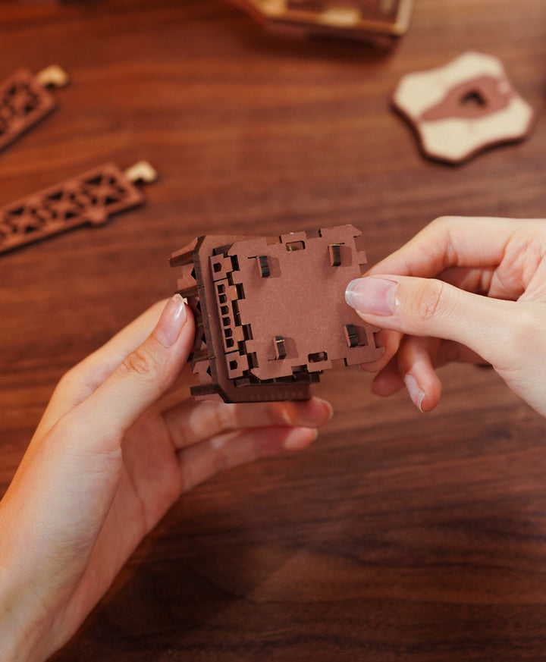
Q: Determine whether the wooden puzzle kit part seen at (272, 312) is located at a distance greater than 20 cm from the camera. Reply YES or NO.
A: YES.
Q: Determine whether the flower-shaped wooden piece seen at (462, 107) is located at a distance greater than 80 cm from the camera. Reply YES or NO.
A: NO.
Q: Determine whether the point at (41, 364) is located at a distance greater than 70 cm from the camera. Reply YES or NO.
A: NO.
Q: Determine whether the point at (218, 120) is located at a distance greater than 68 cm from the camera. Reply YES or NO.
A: NO.
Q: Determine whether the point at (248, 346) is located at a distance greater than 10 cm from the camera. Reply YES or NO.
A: YES.
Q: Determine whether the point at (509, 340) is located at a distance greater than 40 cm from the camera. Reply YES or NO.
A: NO.
